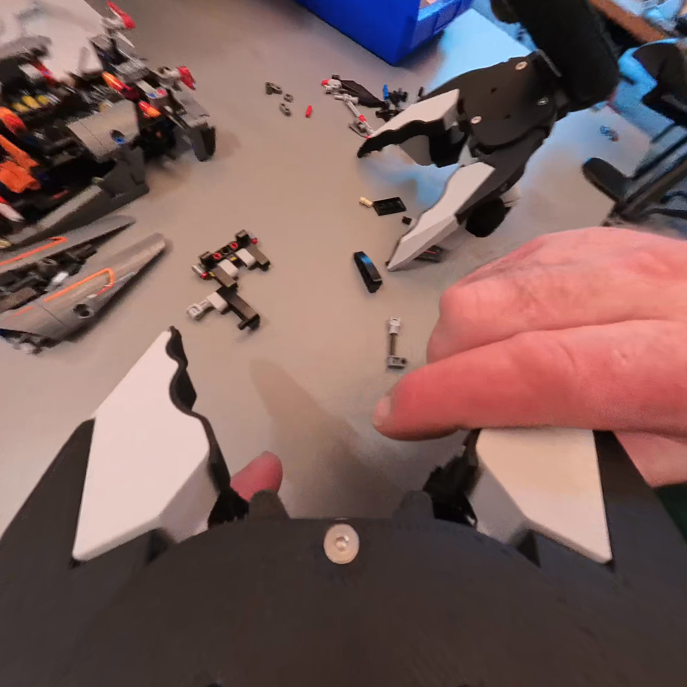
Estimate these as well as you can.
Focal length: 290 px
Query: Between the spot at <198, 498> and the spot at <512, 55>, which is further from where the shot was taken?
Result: spot at <512, 55>
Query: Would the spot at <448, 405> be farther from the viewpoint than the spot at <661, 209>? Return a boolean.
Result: False
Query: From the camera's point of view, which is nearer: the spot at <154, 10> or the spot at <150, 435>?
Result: spot at <150, 435>
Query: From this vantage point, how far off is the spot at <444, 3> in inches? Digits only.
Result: 14.6
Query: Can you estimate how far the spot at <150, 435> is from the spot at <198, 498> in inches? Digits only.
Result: 0.9
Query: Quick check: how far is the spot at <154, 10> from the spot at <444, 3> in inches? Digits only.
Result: 13.8
